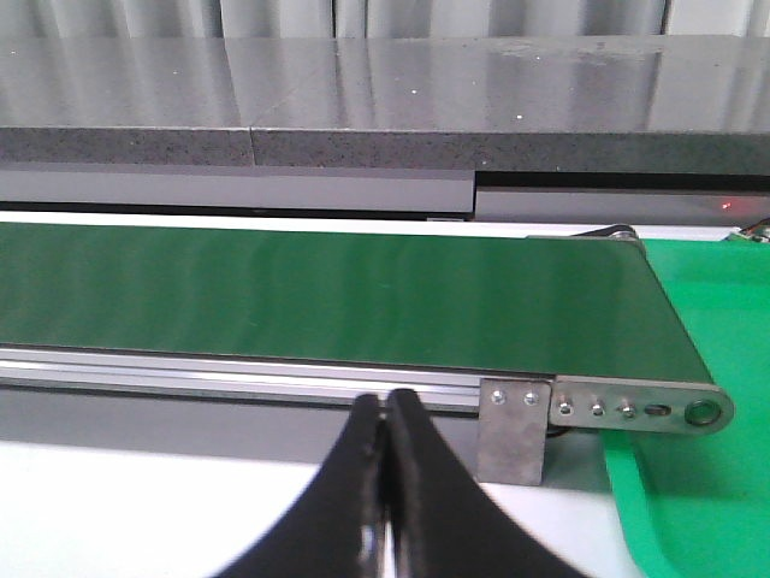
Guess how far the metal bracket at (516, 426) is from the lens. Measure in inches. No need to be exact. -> 12 in
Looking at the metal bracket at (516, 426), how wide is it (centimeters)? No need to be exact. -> 3 cm
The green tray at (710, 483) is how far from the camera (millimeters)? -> 308 mm
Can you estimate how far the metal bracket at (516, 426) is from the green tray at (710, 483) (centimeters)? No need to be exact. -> 11 cm
